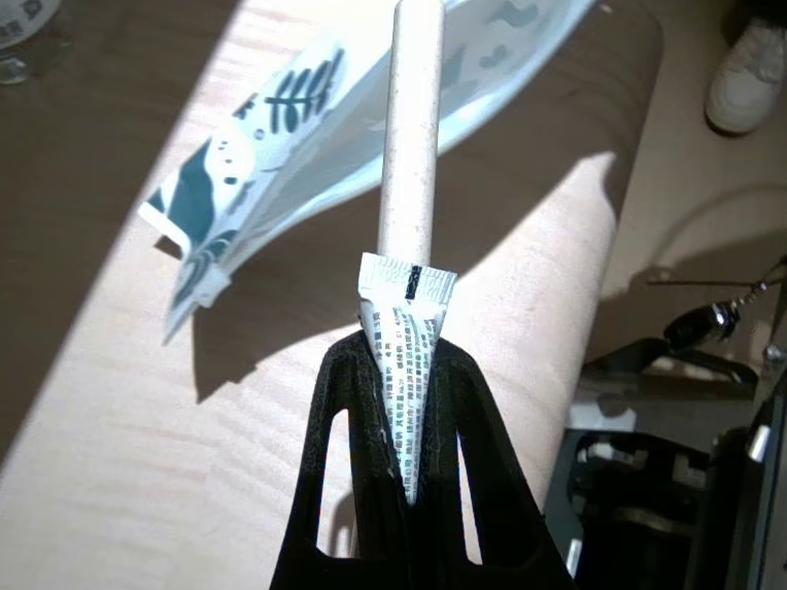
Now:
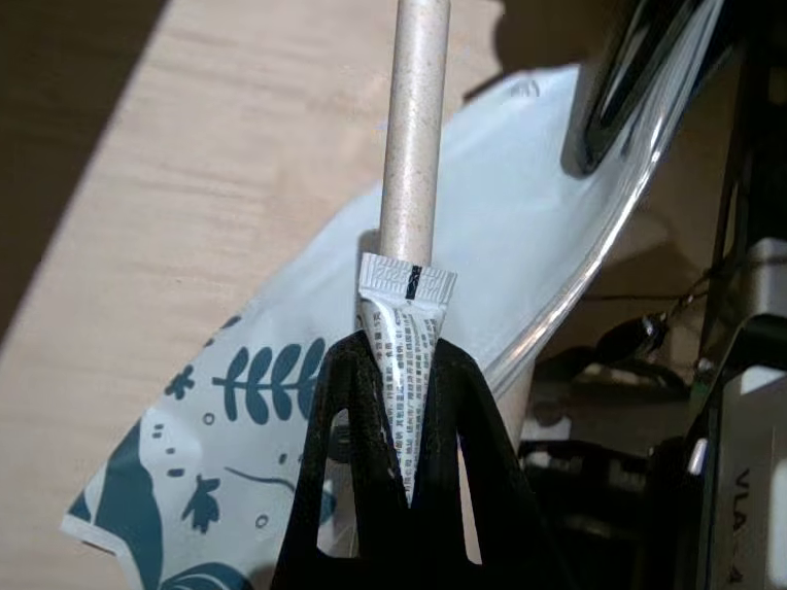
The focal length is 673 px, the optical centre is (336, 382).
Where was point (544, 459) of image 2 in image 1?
[607, 451]
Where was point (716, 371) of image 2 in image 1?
[786, 358]
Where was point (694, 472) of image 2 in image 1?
[756, 458]
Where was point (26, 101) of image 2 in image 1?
[117, 75]
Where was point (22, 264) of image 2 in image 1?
[108, 223]
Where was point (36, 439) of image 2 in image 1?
[114, 380]
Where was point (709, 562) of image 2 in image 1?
[764, 550]
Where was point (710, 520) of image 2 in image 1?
[768, 507]
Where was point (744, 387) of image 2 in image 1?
out of view
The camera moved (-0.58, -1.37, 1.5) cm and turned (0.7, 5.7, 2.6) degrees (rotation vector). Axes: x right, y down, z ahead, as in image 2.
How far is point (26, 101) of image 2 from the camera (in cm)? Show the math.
Match in image 1: (117, 75)
Lens distortion: small
Corrected for the turn = (117, 75) rotated by (-0.7, -5.7, -2.6) degrees = (27, 85)
Parallax in y = 85 - 101 = -16 px
Pixels from centre = 85 - 382 = -297 px
Depth = (focal length * move down - pixels from centre * move ahead) / parallax = (673 * (-1.37) - (-297) * 1.5) / (-16) = (-922.01 - (-445.5)) / (-16) = -476.51 / (-16) = 29.8 cm
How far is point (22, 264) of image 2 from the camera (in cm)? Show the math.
Match in image 1: (108, 223)
Lens distortion: small
Corrected for the turn = (108, 223) rotated by (-0.7, -5.7, -2.6) degrees = (24, 238)
Parallax in y = 238 - 264 = -26 px
Pixels from centre = 238 - 382 = -144 px
Depth = (focal length * move down - pixels from centre * move ahead) / parallax = (673 * (-1.37) - (-144) * 1.5) / (-26) = (-922.01 - (-216)) / (-26) = -706.01 / (-26) = 27.2 cm
